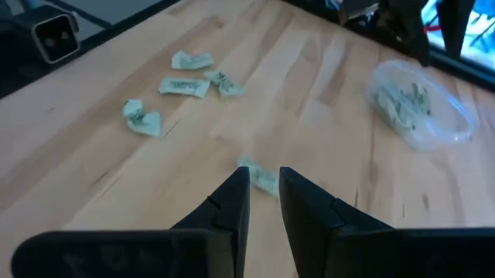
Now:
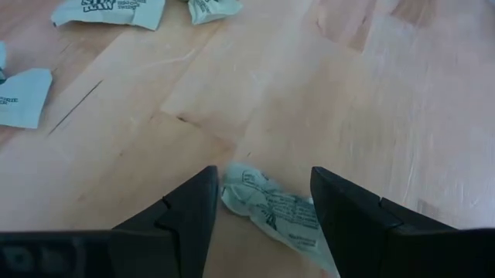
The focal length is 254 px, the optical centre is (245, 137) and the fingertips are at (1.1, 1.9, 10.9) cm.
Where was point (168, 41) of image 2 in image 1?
[209, 104]
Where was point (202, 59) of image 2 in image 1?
[226, 114]
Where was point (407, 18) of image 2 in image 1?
[324, 101]
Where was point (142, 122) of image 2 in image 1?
[201, 138]
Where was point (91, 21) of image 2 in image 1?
[175, 92]
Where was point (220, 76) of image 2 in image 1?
[234, 121]
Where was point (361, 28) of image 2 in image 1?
[301, 106]
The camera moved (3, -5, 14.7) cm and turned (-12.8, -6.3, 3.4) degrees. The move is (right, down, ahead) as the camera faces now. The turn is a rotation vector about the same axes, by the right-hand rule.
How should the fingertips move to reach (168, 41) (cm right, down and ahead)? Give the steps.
Match in image 1: (209, 104)
Lens distortion: small
Corrected for the turn = (209, 104) rotated by (12.8, 6.3, -3.4) degrees = (232, 46)
Shift in x = 232 − 168 = 64 px
Pixels from centre = 232 − 245 = -13 px
Depth = (focal length × move right − pixels from centre × move ahead) / shift = (254 × 3 − (-13) × 14.7) / 64 = (762 − (-191.1)) / 64 = 953.1 / 64 = 14.9 cm
Right of the camera = (x − centre x) × depth / focal length = (168 − 245) × 14.9 / 254 = -4.5 cm
Down from the camera = (y − centre y) × depth / focal length = (41 − 137) × 14.9 / 254 = -5.6 cm
From the fingertips = (right, down, depth) − fingertips = (-4.5, -5.6, 14.9) − (1.1, 1.9, 10.9) = (-5.6, -7.5, 4.0) cm
If I closed now, would that point be between the fingertips? no
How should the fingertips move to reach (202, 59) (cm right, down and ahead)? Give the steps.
Match in image 1: (226, 114)
Lens distortion: small
Corrected for the turn = (226, 114) rotated by (12.8, 6.3, -3.4) degrees = (251, 55)
Shift in x = 251 − 202 = 49 px
Pixels from centre = 251 − 245 = 6 px
Depth = (focal length × move right − pixels from centre × move ahead) / shift = (254 × 3 − 6 × 14.7) / 49 = (762 − 88.2) / 49 = 673.8 / 49 = 13.8 cm
Right of the camera = (x − centre x) × depth / focal length = (202 − 245) × 13.8 / 254 = -2.3 cm
Down from the camera = (y − centre y) × depth / focal length = (59 − 137) × 13.8 / 254 = -4.2 cm
From the fingertips = (right, down, depth) − fingertips = (-2.3, -4.2, 13.8) − (1.1, 1.9, 10.9) = (-3.4, -6.1, 2.9) cm
If I closed now, would that point be between the fingertips? no
